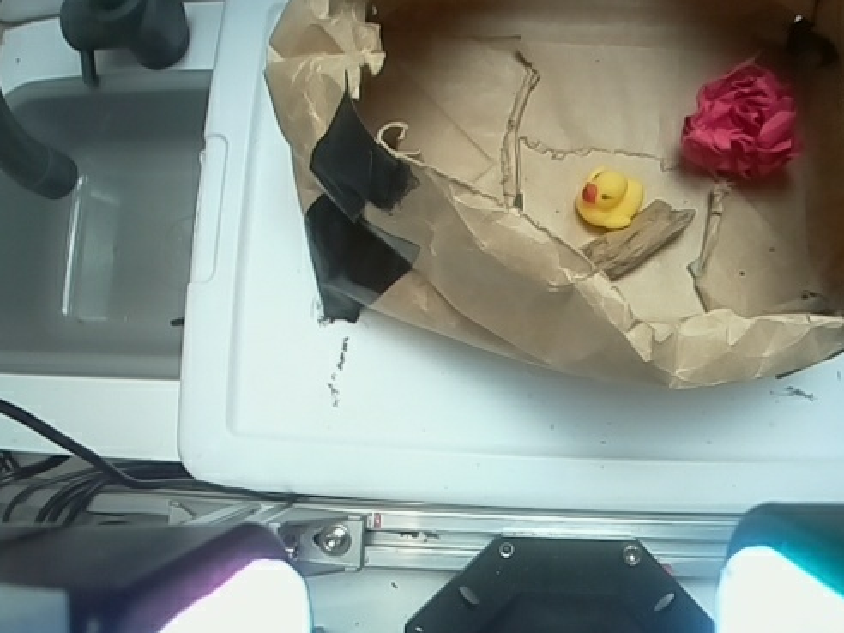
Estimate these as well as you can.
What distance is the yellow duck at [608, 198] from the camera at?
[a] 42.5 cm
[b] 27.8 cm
[b] 27.8 cm

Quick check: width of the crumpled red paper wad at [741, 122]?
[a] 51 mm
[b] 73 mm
[a] 51 mm

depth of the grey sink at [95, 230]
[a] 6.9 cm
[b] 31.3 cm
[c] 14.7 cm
[b] 31.3 cm

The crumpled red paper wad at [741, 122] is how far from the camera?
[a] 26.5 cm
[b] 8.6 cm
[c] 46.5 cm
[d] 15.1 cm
[a] 26.5 cm

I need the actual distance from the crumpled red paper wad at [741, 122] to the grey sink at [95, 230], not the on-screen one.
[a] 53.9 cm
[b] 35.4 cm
[b] 35.4 cm

